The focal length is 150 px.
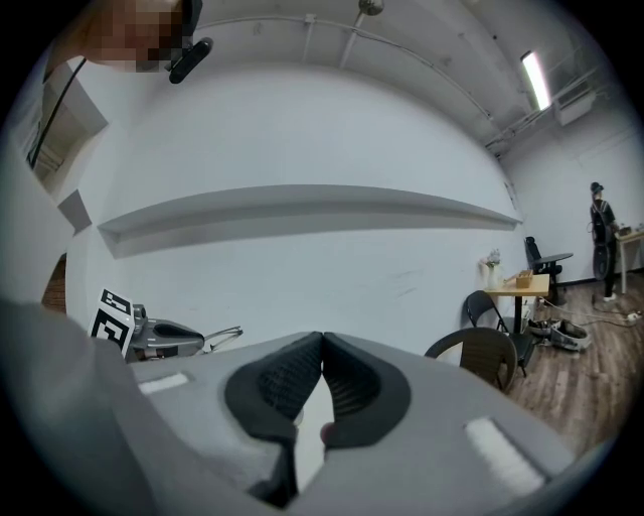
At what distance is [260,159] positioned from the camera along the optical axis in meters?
0.555

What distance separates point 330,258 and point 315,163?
0.440 metres

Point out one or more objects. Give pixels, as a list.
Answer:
- glasses (218,335)

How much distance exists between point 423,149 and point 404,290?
3.379 ft

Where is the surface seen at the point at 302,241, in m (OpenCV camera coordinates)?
(-0.099, -0.070, 0.704)

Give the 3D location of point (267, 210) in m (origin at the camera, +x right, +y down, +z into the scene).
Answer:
(-0.270, -0.221, 0.688)

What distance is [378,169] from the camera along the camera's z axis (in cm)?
69.5

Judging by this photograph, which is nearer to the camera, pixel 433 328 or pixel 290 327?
pixel 290 327

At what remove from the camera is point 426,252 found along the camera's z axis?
34.97 inches

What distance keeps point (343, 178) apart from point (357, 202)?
0.204 m

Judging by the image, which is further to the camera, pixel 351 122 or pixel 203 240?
pixel 351 122

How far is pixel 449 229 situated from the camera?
1.003m

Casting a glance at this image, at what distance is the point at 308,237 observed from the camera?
715 millimetres

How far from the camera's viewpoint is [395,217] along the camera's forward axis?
2.848 ft

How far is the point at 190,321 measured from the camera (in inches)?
20.48

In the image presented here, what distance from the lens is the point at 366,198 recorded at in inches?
29.87

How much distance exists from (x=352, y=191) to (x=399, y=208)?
405 mm

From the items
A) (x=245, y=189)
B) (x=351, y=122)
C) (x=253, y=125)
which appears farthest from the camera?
(x=351, y=122)
